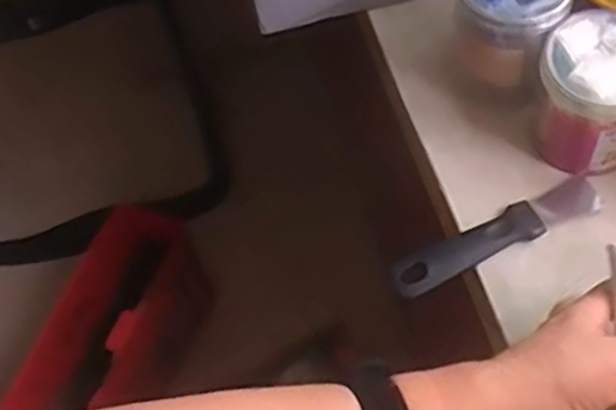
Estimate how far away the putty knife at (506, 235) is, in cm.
57.3
